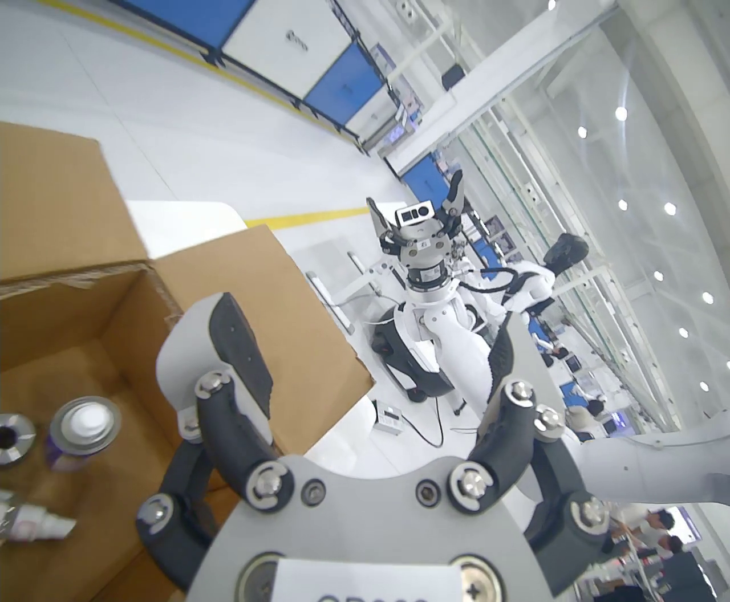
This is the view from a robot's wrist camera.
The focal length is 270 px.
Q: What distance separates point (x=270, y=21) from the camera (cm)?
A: 220.1cm or so.
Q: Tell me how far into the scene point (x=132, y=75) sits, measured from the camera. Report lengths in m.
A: 1.432m or so.
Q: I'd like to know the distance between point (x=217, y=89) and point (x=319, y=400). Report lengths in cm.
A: Roughly 287.8cm.
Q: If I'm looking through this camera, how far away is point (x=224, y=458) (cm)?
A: Its depth is about 6.4cm.
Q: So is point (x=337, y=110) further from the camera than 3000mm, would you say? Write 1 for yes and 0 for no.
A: 1
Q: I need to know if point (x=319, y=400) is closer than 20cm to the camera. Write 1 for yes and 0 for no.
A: 0
